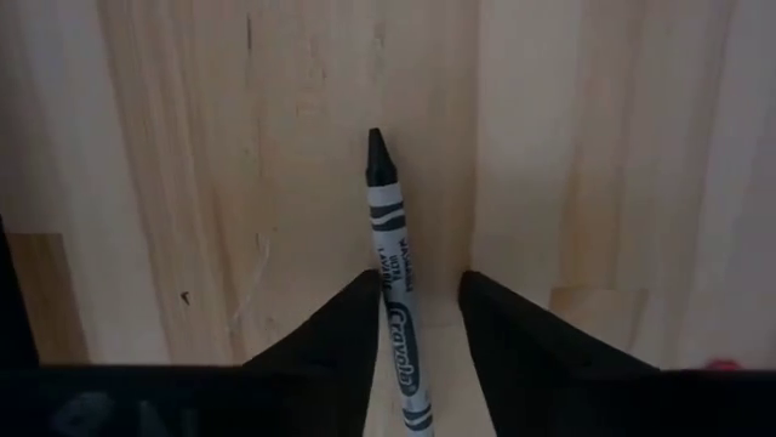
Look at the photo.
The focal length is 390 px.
The gap between the jaw tips and the black crayon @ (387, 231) is about 3.9 centimeters.
